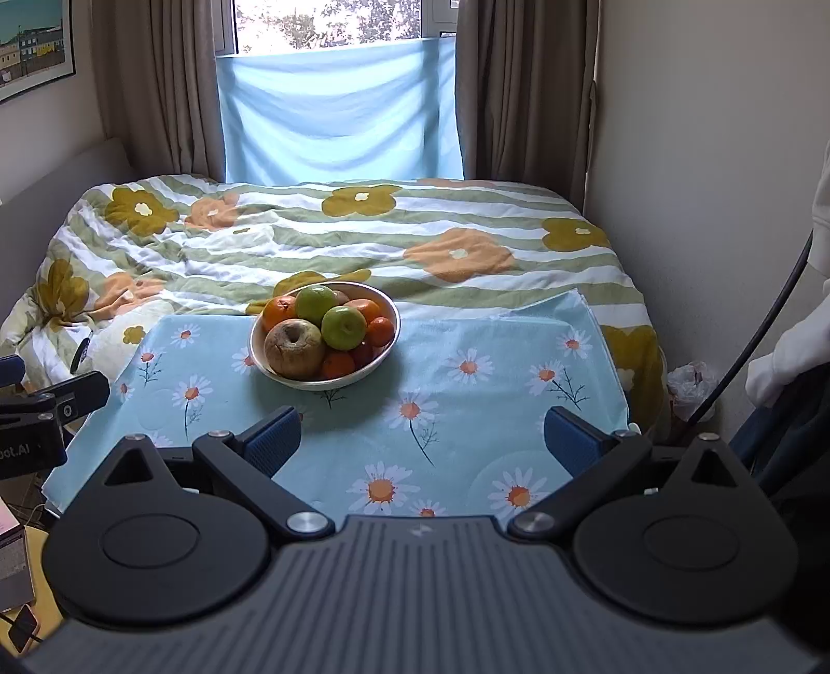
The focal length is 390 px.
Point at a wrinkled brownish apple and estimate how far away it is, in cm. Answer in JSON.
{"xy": [295, 347], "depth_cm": 41.6}
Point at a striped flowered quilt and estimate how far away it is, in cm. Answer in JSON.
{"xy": [142, 251], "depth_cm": 105.1}
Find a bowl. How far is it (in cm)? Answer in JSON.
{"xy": [356, 291], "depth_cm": 54.9}
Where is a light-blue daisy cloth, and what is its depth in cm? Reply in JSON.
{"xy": [439, 431], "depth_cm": 40.5}
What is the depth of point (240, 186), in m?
1.397
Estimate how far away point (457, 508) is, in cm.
33.4
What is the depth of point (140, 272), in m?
1.009
